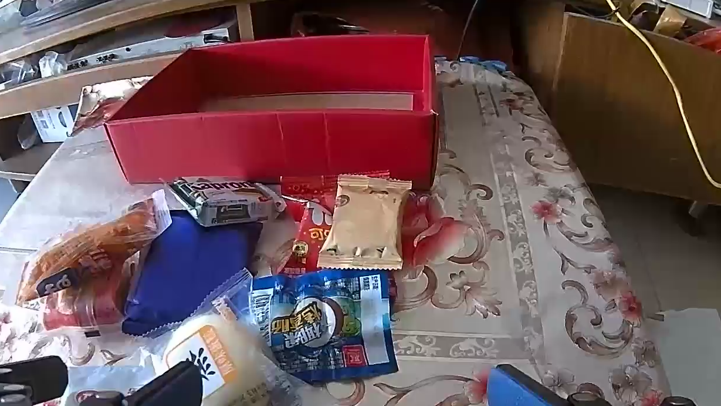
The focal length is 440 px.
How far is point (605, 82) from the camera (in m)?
0.43
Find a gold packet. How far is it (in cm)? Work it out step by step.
Location: (368, 205)
Edges: (332, 220), (400, 227)
Apparent size = √((400 − 332)² + (227 − 220)²) = 68 px
Actual size ≈ 4.3 cm
Depth = focal length × actual size / apparent size = 440 × 4.3 / 68 = 27.8 cm
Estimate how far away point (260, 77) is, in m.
0.46
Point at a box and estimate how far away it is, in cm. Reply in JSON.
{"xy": [215, 91], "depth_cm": 48.0}
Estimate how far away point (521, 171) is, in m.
0.34
